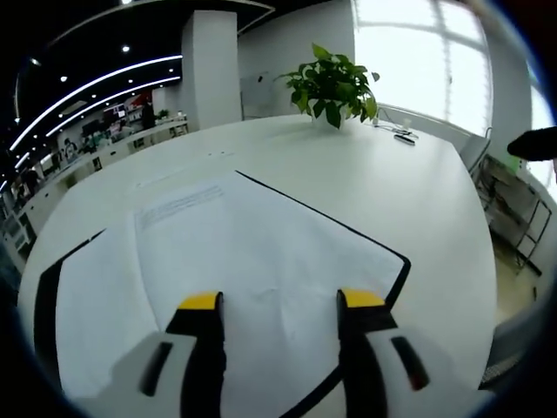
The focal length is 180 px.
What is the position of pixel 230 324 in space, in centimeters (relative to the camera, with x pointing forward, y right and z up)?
(9.9, -3.3, -7.5)

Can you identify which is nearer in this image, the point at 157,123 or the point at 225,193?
the point at 225,193

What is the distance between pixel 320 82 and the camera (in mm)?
560

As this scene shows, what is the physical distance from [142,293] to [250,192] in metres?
0.179

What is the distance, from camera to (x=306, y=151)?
0.429m

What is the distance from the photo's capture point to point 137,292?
4.35 inches

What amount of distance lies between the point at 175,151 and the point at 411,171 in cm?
69.5

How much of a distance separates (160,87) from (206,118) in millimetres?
4547

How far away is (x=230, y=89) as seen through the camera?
7.599 ft

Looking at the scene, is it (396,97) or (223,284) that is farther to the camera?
(396,97)

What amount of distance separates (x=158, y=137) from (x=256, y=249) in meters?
4.929

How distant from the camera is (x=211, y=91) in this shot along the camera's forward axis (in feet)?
6.985

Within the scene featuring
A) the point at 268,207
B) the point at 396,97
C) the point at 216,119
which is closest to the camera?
the point at 268,207

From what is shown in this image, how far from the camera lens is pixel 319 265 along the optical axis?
0.137m

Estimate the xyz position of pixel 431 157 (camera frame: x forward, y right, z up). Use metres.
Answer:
(0.474, 0.544, 0.187)

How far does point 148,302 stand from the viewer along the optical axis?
0.344ft

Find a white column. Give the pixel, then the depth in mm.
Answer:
(212, 70), 1959 mm

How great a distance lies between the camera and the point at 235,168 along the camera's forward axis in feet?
1.129
